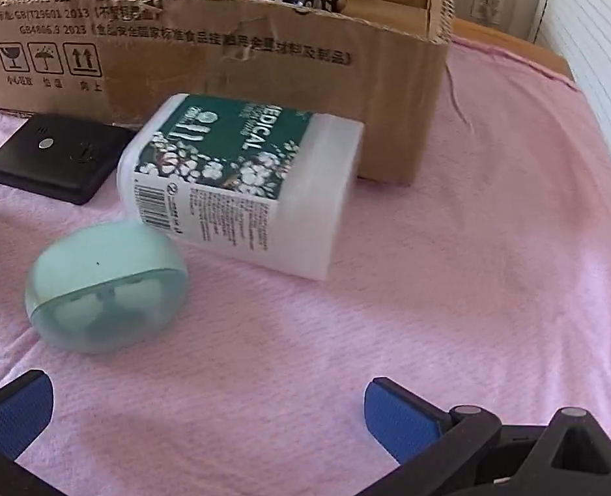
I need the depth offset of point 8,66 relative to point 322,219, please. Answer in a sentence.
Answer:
The depth gap between point 322,219 and the farther point 8,66 is 5.8 centimetres.
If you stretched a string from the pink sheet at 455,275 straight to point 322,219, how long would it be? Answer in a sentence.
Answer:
The actual distance between the pink sheet at 455,275 and point 322,219 is close to 7.4 centimetres.
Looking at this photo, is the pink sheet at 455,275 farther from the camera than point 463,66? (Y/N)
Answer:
N.
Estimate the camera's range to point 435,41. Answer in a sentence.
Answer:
From the viewpoint of this photo, point 435,41 is 17.1 centimetres away.
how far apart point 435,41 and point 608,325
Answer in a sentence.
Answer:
Measured in 3D, the distance from point 435,41 to point 608,325 is 14.2 centimetres.
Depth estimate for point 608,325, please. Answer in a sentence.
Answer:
Point 608,325 sits 18.9 centimetres from the camera.
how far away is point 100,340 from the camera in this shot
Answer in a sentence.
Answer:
The distance from the camera to point 100,340 is 15.1 centimetres.
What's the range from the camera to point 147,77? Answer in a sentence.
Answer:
Relative to the camera, point 147,77 sits at a depth of 21.0 centimetres.
